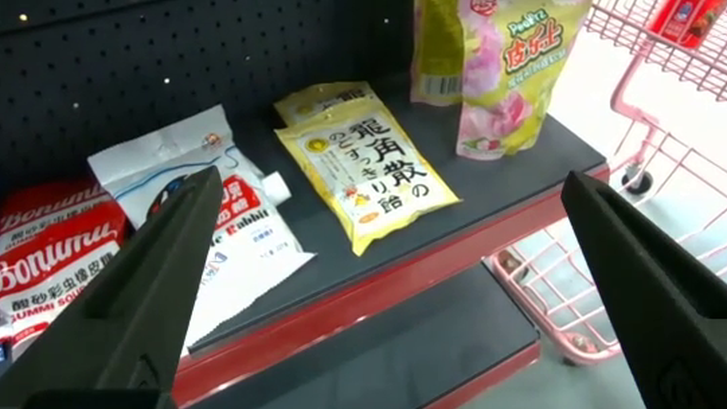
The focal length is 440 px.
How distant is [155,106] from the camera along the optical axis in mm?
519

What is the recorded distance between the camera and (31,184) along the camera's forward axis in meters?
0.503

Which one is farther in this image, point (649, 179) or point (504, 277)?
point (649, 179)

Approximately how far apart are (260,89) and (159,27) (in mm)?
140

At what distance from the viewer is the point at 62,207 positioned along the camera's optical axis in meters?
0.458

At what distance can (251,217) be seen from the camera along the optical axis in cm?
42.5

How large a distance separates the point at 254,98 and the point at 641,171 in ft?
3.147

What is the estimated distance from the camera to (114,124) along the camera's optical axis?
20.01 inches

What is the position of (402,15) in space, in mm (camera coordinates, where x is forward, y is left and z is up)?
(597, -53, 255)

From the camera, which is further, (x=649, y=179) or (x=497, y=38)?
(x=649, y=179)

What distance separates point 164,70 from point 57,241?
21.7 cm

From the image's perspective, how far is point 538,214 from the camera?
0.509 m

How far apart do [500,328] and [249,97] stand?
1.963ft

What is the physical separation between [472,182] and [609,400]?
0.640 metres

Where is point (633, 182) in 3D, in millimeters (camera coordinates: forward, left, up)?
(1105, -680, 55)

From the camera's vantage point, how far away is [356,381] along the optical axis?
74.9 cm

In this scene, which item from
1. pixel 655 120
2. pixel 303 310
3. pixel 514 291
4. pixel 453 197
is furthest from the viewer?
pixel 655 120

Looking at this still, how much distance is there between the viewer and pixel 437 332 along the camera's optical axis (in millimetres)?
808

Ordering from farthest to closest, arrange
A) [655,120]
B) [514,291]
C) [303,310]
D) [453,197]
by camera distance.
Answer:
1. [655,120]
2. [514,291]
3. [453,197]
4. [303,310]

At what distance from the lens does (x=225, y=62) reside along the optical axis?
1.724 feet

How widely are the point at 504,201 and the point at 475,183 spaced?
0.039 metres

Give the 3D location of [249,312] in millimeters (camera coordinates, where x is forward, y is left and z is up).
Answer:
(400, 104, -99)

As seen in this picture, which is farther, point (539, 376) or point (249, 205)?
point (539, 376)
